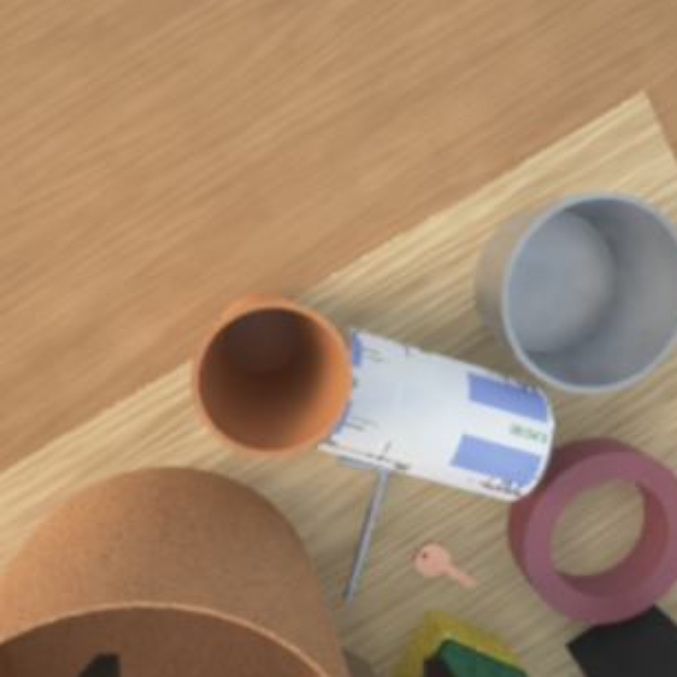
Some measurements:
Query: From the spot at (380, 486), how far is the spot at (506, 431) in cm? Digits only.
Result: 9.4
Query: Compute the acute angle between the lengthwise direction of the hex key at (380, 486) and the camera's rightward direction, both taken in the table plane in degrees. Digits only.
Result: 75
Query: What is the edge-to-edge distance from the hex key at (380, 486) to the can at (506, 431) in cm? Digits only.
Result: 1.8
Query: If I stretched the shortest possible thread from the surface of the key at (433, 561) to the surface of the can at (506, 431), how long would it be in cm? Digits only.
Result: 5.5
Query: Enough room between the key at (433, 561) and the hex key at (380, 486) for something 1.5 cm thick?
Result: Yes
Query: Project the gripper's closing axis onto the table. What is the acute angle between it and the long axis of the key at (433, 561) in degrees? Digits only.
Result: 35
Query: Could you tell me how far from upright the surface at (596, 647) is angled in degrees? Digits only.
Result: 0
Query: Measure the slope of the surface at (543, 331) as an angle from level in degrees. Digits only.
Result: 0
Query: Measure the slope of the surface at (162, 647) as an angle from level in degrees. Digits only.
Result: 0
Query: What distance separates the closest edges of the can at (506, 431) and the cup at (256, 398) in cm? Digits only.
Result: 0.4
